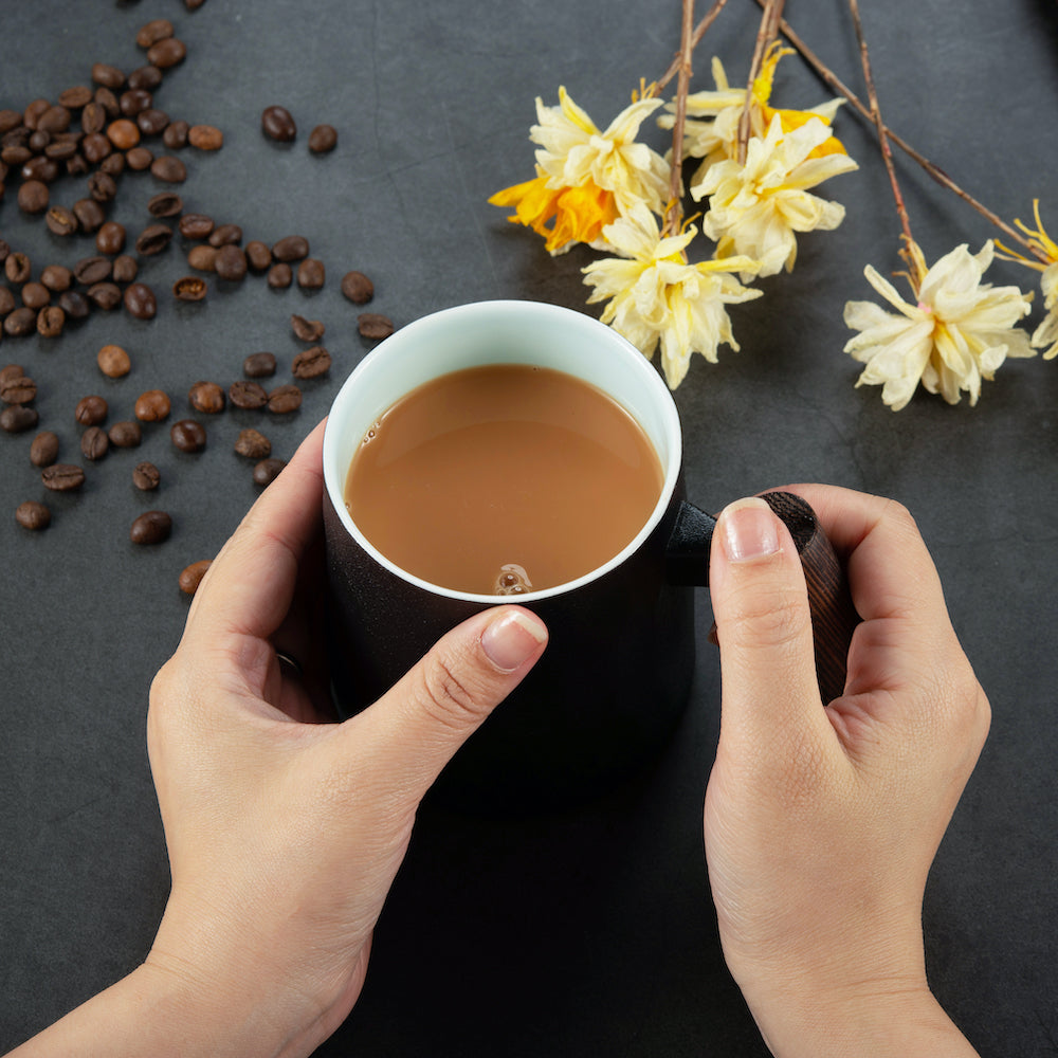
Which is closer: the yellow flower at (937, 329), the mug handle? mug handle
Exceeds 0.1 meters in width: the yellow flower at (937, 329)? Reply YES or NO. NO
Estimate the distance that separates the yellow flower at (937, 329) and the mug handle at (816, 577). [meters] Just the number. 0.134
